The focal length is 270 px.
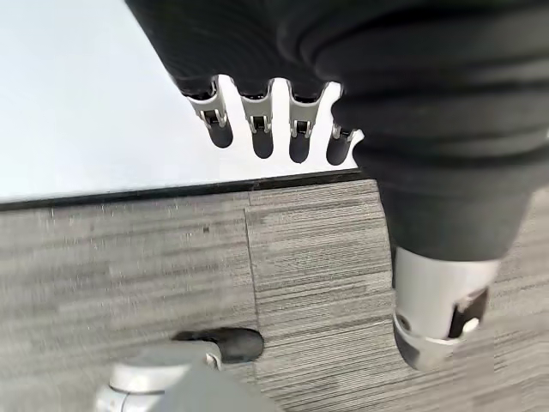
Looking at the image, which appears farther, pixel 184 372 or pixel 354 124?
pixel 184 372

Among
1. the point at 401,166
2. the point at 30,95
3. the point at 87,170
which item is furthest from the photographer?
the point at 87,170

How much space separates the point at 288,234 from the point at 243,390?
38.5 centimetres

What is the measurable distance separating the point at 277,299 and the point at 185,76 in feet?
1.764

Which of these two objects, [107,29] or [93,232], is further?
[93,232]

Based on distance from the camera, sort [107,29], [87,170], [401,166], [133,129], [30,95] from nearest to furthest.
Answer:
[401,166]
[107,29]
[30,95]
[133,129]
[87,170]

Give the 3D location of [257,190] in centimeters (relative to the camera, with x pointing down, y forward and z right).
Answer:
(-6.9, 61.5, -5.2)

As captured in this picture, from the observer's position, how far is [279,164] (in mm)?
561

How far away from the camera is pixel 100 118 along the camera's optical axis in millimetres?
383

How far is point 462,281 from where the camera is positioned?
2.64 inches

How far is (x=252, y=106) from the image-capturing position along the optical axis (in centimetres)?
13.7

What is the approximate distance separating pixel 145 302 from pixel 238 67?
0.557m

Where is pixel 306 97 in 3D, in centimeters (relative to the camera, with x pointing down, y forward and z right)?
(-6.1, 13.2, 1.3)

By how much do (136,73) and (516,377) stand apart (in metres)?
1.000

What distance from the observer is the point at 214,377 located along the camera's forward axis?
25.1 cm

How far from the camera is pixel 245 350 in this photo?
545 mm

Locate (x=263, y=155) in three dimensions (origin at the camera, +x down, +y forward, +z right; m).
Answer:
(-0.048, 0.195, -0.012)

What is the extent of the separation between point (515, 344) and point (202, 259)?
2.597ft

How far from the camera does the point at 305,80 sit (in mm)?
91

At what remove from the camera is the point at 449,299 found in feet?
0.237

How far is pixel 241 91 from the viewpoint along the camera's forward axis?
4.41 inches

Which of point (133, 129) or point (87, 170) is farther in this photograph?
point (87, 170)

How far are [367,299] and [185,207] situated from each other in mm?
456
